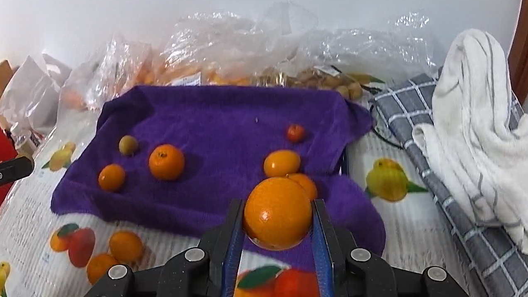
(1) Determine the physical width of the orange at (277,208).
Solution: The estimated width of the orange at (277,208) is 1.1 inches.
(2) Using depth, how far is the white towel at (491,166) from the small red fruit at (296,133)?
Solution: The real-world distance between the white towel at (491,166) and the small red fruit at (296,133) is approximately 8.9 inches.
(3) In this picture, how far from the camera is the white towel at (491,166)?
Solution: The white towel at (491,166) appears at a camera distance of 7.5 inches.
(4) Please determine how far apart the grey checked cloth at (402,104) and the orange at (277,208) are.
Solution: As the crow flies, the grey checked cloth at (402,104) to the orange at (277,208) is 10.8 inches.
